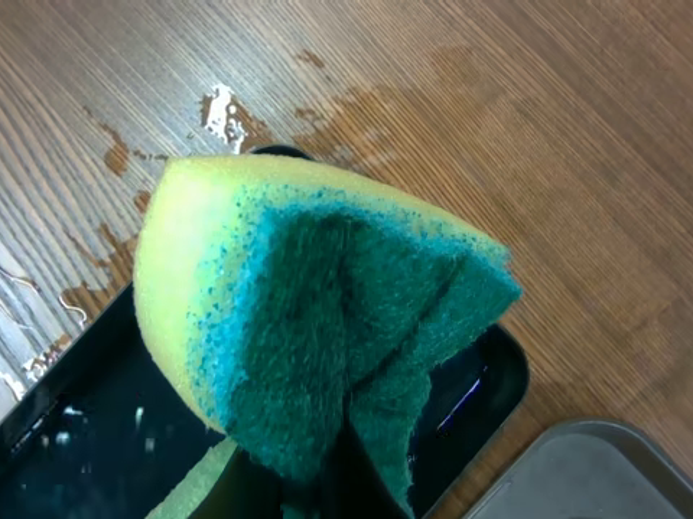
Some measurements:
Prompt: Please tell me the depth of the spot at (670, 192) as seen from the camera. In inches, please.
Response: 12.1 in.

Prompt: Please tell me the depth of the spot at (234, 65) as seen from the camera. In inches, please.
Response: 10.9 in.

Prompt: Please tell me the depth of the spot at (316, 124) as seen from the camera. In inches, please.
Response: 11.1 in.

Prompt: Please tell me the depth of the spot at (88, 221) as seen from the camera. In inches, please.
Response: 10.2 in.

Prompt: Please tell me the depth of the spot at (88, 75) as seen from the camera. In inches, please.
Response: 10.4 in.

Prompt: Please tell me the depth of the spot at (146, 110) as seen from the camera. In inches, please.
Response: 10.5 in.

